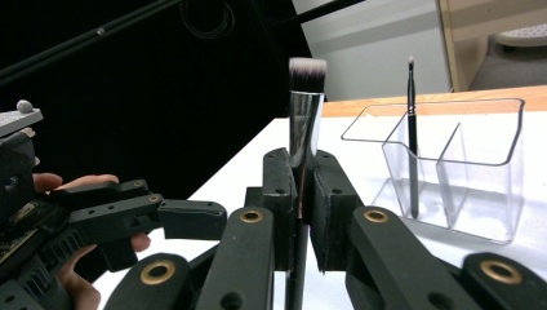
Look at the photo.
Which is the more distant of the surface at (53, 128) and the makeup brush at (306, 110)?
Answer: surface at (53, 128)
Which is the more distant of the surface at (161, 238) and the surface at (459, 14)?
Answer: surface at (459, 14)
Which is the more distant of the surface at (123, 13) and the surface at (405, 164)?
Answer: surface at (123, 13)
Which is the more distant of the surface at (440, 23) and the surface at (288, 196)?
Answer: surface at (440, 23)
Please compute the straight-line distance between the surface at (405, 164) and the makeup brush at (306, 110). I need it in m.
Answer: 0.182
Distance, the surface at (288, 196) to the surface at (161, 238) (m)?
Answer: 0.440
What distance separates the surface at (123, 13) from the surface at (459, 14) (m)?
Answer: 1.406
